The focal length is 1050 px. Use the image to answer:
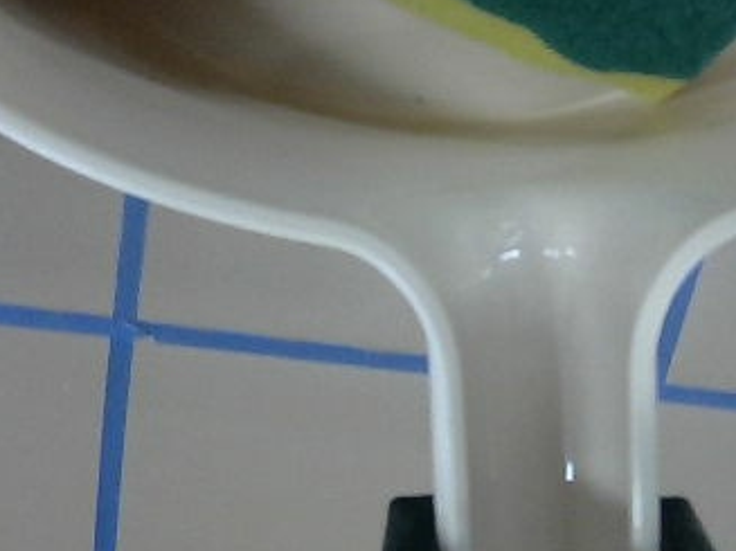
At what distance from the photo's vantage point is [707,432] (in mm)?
482

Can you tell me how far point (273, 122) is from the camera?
0.587 feet

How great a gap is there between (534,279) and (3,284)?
334 mm

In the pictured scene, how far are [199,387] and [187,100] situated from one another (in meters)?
0.293

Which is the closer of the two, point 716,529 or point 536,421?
point 536,421

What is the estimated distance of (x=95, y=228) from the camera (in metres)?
0.429

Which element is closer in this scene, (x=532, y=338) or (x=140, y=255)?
(x=532, y=338)

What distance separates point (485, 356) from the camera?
0.144 m

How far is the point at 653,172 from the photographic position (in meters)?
0.158

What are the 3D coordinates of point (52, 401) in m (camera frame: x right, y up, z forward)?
(-0.132, -0.053, 0.456)

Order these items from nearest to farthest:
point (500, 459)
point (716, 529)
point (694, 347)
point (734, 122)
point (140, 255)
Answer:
1. point (500, 459)
2. point (734, 122)
3. point (140, 255)
4. point (694, 347)
5. point (716, 529)

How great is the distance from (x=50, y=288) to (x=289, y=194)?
0.311 meters

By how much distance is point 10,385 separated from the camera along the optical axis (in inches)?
17.80

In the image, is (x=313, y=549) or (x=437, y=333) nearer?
(x=437, y=333)

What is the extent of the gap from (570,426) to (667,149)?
5.2 cm

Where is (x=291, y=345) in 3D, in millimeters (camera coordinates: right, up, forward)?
(-32, -30, 452)

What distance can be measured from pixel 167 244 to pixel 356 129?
10.38 inches

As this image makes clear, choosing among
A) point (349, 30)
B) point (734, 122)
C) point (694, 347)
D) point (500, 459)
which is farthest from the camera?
point (694, 347)

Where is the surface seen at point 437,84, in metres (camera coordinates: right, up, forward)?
(0.013, 0.035, 0.191)

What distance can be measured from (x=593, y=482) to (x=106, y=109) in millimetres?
89

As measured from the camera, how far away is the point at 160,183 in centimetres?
14.4

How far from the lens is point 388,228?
0.482ft

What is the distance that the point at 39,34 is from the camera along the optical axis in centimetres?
17.3
